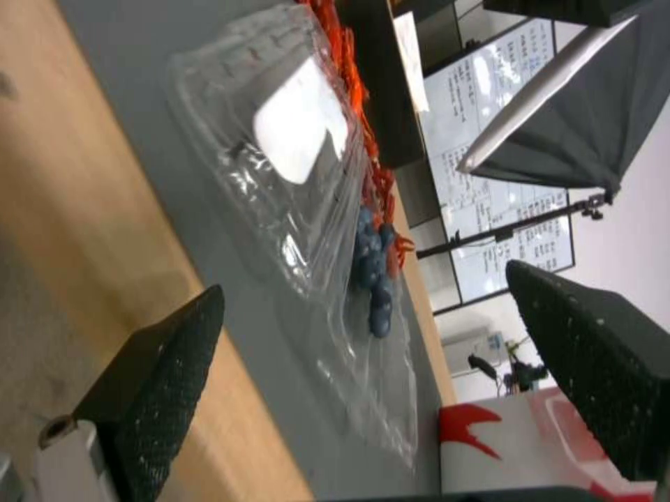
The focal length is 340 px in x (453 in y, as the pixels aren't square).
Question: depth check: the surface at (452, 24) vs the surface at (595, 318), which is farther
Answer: The surface at (452, 24).

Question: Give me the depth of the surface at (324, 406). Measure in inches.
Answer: About 8.0 inches.

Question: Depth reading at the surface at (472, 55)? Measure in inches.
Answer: About 84.7 inches.

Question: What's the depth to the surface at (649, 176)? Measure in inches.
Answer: About 91.6 inches.

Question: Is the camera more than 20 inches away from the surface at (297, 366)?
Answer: Nope.

